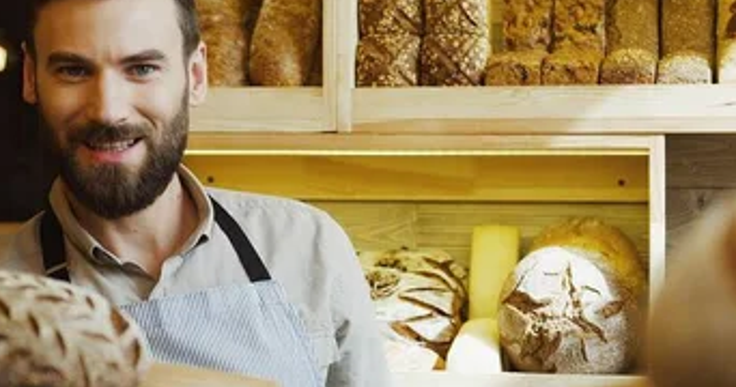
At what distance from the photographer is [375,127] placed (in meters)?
2.57

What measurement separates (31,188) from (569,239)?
117 cm

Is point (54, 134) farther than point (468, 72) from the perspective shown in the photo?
No

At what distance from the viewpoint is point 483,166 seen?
292 centimetres

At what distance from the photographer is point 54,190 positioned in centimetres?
200

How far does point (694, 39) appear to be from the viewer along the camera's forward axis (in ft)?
8.45

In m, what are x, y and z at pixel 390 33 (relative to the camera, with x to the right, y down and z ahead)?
(0.04, -0.30, 2.57)

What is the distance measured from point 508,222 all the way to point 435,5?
0.58m

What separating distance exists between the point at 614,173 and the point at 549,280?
466 millimetres

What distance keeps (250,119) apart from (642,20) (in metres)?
0.76

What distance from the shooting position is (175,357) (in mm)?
1770

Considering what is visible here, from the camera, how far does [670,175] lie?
9.42 ft

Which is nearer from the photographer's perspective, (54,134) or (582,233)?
(54,134)

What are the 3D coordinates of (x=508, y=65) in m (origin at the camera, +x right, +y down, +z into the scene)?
(0.26, -0.24, 2.53)

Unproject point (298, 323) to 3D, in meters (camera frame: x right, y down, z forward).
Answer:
(-0.10, 0.19, 1.98)

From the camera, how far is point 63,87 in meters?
1.87

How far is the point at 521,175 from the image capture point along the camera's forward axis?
2.91m

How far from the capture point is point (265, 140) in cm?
260

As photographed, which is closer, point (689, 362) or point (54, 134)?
point (689, 362)

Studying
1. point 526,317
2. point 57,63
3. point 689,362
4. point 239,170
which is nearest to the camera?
point 689,362

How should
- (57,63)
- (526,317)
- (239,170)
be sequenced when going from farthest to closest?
(239,170) > (526,317) > (57,63)

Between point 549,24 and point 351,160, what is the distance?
555 mm

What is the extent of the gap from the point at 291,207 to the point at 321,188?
2.50 ft
